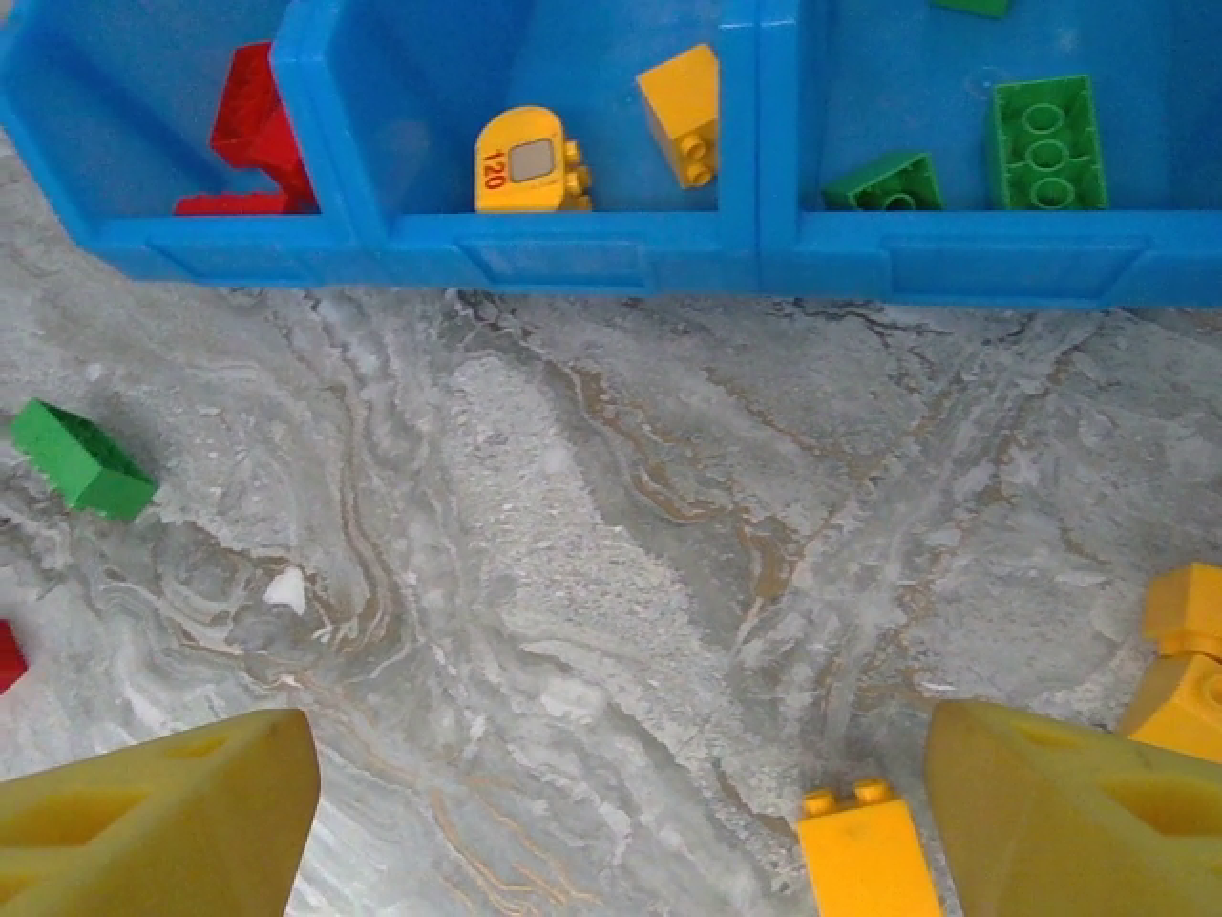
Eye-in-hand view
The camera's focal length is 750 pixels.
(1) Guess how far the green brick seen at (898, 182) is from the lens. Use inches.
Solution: 10.8 inches
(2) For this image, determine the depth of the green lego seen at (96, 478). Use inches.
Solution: 12.6 inches
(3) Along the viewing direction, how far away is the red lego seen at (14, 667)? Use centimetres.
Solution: 32.9 centimetres
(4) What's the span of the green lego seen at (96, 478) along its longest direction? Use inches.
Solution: 2.8 inches
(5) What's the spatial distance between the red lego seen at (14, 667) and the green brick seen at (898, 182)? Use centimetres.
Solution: 42.5 centimetres
